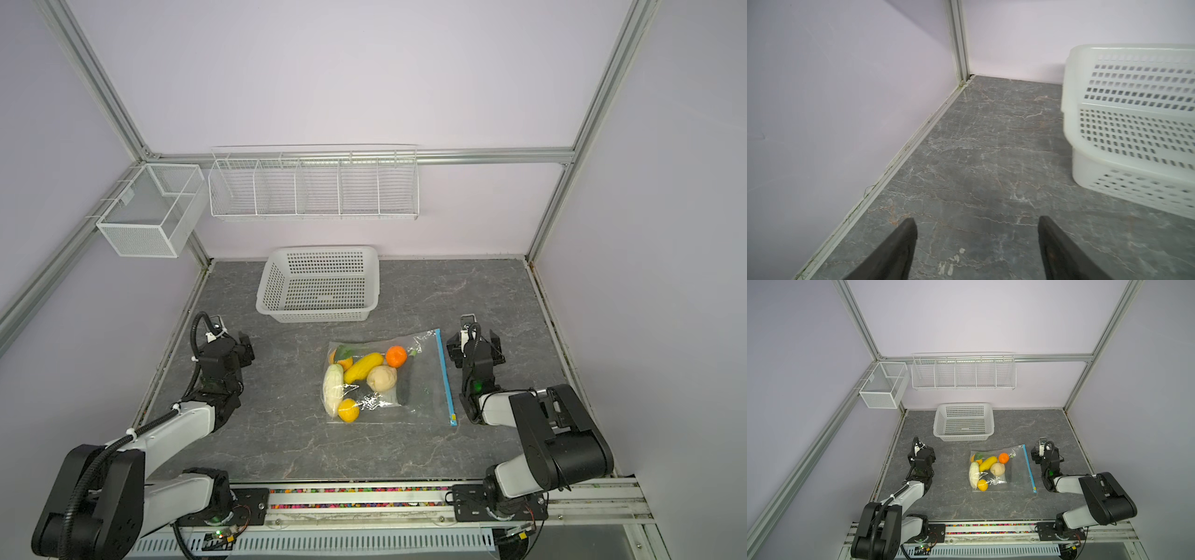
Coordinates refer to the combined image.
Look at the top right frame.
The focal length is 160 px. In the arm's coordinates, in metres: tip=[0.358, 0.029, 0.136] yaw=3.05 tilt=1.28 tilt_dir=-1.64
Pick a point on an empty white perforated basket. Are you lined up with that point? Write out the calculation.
Empty white perforated basket: at (1134, 120)
Going straight down, the gripper lands at: (983, 269)
Offset right in the image ≈ 0.292 m
Offset up in the image ≈ 0.192 m
Image right, in the arm's axes = (cos(yaw), sin(yaw)) = (cos(3.05), sin(3.05)) = (-0.996, 0.091)
Image up, in the arm's axes = (-sin(yaw), cos(yaw)) = (-0.091, -0.996)
Move = offset right × image right + offset up × image up = 0.292 × (-0.996, 0.091) + 0.192 × (-0.091, -0.996) = (-0.308, -0.165) m
New position = tip + move = (0.358, 0.029) + (-0.308, -0.165) = (0.050, -0.136) m
Distance to move = √((-0.308)² + (-0.165)²) = 0.349 m
Lined up (within 0.02 m)? 0.349 ≥ 0.02, so no
